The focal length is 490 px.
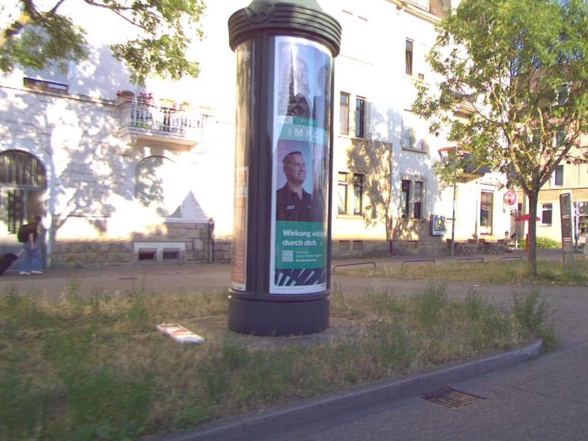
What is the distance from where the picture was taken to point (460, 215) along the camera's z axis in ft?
86.3

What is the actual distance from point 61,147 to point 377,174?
42.3 feet

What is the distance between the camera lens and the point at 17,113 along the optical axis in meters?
14.7

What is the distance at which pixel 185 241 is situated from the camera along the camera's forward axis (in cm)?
1736

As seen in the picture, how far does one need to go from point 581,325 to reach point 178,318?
6.62 m

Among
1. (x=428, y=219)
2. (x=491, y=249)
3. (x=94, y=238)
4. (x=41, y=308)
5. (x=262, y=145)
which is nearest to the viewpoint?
(x=262, y=145)

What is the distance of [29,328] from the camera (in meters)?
6.42

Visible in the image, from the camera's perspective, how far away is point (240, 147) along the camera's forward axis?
712cm

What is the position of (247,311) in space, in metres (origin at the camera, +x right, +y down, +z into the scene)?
(-0.64, 1.22, 6.88)

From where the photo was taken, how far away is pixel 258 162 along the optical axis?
6.79 meters

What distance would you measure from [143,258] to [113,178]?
15.4ft

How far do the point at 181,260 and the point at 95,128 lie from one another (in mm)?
4862

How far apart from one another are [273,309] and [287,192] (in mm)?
1537

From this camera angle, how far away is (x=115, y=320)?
7.21 metres

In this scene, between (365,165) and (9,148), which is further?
(365,165)

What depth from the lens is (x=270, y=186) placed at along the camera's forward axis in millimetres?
6766

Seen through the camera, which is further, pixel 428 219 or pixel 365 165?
pixel 428 219

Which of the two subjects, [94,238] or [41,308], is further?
[94,238]

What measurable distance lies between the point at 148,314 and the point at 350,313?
127 inches

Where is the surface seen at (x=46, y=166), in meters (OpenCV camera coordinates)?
(-7.21, -1.52, 15.09)

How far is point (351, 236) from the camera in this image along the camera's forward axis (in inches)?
844

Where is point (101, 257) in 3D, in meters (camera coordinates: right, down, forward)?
(-5.97, 1.13, 15.86)

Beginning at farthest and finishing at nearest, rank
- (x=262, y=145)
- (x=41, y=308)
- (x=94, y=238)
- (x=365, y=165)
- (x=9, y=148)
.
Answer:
(x=365, y=165) → (x=94, y=238) → (x=9, y=148) → (x=41, y=308) → (x=262, y=145)
